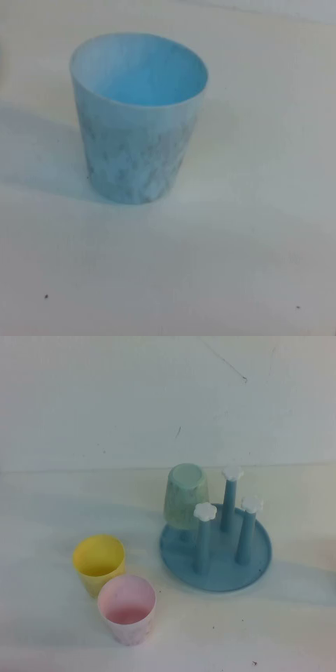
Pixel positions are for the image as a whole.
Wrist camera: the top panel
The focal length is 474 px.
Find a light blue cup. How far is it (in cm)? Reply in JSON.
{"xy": [136, 113], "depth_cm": 23.5}
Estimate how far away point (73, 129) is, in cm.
33.6
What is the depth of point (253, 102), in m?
0.39
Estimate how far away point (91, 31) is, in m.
0.42
